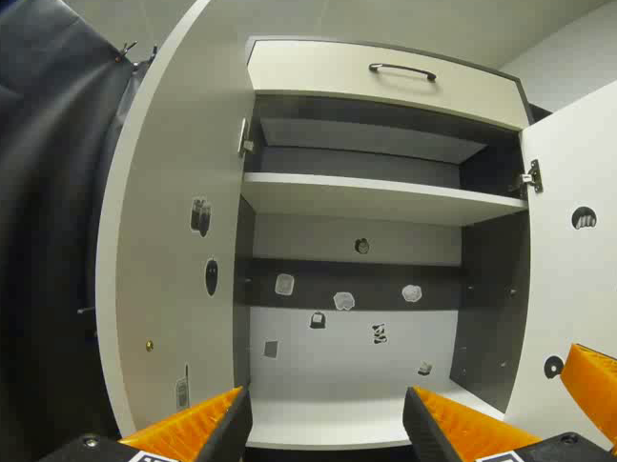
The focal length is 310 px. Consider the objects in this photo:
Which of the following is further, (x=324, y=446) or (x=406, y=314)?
(x=406, y=314)

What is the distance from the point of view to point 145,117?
0.488ft

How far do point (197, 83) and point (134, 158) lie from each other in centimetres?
11.9

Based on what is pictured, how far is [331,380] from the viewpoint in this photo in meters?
0.59

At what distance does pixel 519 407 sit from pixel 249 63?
0.79 m

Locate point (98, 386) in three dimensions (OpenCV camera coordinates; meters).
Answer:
(-0.523, 0.406, 0.516)

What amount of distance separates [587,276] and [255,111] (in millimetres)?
597

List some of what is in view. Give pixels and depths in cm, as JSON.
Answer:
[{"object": "open shoe cabinet", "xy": [377, 196], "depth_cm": 47.5}]

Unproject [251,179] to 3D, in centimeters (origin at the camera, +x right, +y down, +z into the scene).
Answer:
(-8.3, -8.5, 42.8)

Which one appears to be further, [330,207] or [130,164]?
[330,207]

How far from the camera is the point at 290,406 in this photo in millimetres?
511

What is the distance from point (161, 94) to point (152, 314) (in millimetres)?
160

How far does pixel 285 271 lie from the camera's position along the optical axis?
2.074ft

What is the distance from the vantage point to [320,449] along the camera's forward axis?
0.35m

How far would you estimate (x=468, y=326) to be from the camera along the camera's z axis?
0.55m

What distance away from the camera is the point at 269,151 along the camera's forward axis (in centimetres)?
68.6

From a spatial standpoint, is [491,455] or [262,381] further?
[262,381]

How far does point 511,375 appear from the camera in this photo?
37.1 cm
